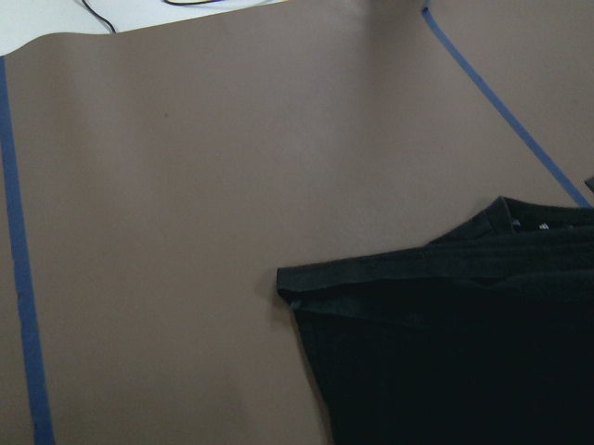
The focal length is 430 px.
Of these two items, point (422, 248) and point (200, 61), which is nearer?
point (422, 248)

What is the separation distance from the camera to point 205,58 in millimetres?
390

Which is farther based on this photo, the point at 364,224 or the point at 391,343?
the point at 364,224

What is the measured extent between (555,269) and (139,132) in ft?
1.06

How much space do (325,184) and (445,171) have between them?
0.10 metres

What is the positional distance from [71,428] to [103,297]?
0.08 meters

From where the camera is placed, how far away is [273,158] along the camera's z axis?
1.113ft

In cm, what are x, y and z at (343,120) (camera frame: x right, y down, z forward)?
(3.9, -8.8, 36.3)

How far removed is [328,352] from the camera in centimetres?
26.6

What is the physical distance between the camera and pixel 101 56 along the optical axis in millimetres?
382

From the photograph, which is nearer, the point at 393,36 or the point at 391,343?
the point at 391,343

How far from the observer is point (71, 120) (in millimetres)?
344

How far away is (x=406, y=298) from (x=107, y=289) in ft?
0.64

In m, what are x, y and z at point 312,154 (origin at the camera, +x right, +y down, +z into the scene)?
(0.012, -0.056, 0.344)

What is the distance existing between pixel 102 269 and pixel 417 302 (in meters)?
0.21

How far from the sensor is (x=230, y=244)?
11.82 inches

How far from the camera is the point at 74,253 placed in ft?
0.95

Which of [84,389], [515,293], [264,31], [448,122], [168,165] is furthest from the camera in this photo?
[264,31]

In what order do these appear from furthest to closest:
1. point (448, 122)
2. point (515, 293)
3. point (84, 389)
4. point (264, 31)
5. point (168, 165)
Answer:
point (264, 31) > point (448, 122) > point (168, 165) > point (515, 293) > point (84, 389)

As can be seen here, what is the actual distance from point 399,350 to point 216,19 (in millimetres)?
345

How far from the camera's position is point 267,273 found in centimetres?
29.1

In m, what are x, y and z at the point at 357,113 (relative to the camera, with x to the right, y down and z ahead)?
(0.051, -0.095, 0.368)

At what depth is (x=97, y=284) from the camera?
28.0cm
